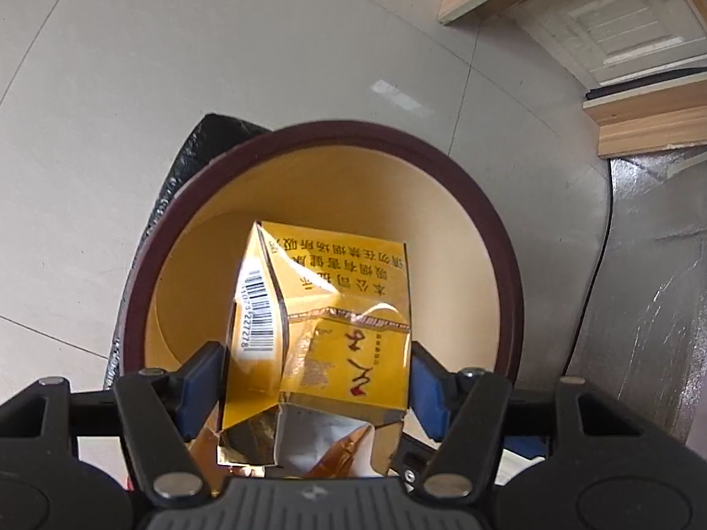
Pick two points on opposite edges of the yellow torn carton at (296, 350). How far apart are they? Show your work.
Actual size ≈ 5.3 cm
Edges: (228, 343), (408, 363)
Size in the image = √((408 − 228)² + (363 − 343)²) = 181 px
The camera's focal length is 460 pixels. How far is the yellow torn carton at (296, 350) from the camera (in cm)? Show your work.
Depth = focal length × actual size / size in the image = 460 × 5.3 / 181 = 13.5 cm
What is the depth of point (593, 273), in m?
1.07
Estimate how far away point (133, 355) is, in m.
0.20
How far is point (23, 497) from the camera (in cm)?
4.9
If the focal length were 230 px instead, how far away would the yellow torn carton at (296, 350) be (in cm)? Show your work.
Depth = focal length × actual size / size in the image = 230 × 5.3 / 181 = 6.7 cm
